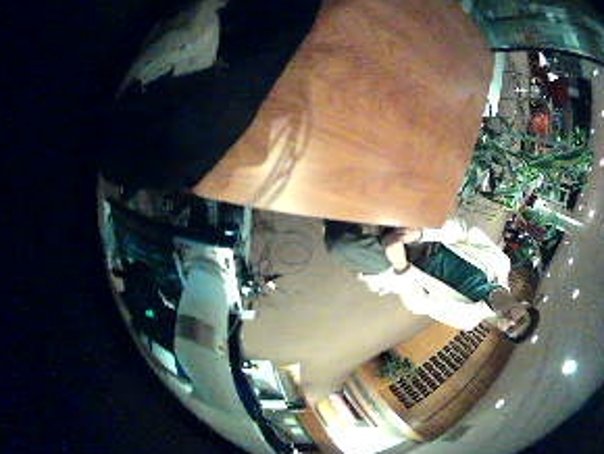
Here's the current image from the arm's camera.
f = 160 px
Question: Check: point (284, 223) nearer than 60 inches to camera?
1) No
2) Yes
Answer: 2)

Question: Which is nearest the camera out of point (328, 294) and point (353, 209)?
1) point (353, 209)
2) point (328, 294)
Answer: 1)

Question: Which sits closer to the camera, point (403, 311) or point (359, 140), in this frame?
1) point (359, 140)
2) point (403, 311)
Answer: 1)

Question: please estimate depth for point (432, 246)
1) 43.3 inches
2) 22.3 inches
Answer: 2)

